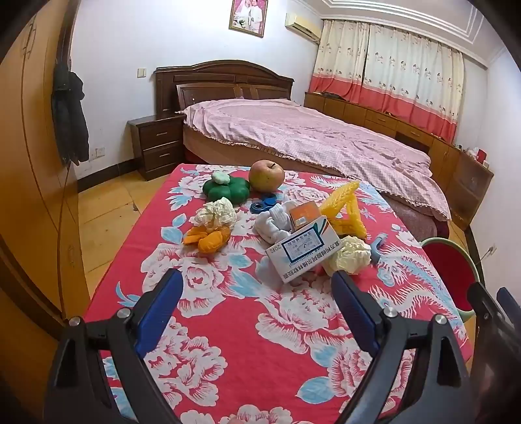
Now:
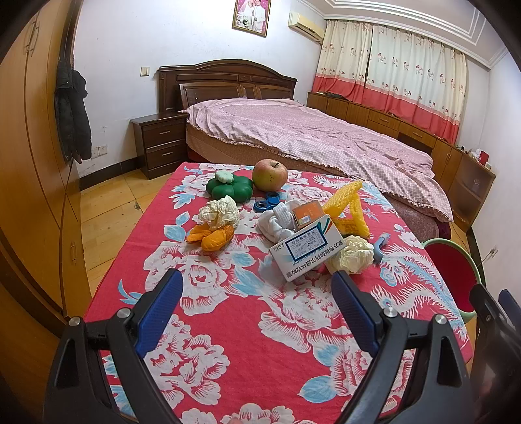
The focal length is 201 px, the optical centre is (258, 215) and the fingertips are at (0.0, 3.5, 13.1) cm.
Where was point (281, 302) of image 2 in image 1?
[278, 304]
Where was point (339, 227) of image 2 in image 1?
[336, 227]
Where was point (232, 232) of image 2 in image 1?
[229, 234]
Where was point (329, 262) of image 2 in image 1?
[325, 263]
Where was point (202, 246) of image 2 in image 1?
[198, 248]
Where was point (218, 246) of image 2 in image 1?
[215, 248]
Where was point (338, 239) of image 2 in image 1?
[335, 240]
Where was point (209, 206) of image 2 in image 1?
[205, 208]
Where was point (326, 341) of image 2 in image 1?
[323, 342]
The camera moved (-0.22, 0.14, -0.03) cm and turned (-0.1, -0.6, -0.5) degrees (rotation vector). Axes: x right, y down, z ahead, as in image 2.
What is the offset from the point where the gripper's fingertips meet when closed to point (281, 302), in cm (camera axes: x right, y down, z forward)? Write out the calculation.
Match in image 1: (278, 304)
Lens distortion: small
Without the rotation = (278, 304) rotated by (0.1, 0.6, 0.5) degrees = (279, 304)
Shift in x = 279 − 281 = -2 px, too small to triangulate
Depth ≈ 22.3 cm
Right of the camera ≈ 2.8 cm
Down from the camera ≈ 10.4 cm
From the fingertips = (right, down, depth) − fingertips = (2.8, 10.4, 22.3) − (0.0, 3.5, 13.1) = (2.8, 6.9, 9.2) cm
Between the fingers? no
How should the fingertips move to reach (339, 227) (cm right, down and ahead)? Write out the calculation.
Match in image 1: (336, 227)
Lens distortion: small
Without the rotation = (336, 227) rotated by (0.1, 0.6, 0.5) degrees = (338, 227)
Shift in x = 338 − 339 = -1 px, too small to triangulate
Depth ≈ 31.3 cm
Right of the camera ≈ 13.5 cm
Down from the camera ≈ 1.9 cm
From the fingertips = (right, down, depth) − fingertips = (13.5, 1.9, 31.3) − (0.0, 3.5, 13.1) = (13.5, -1.6, 18.2) cm
Between the fingers? no
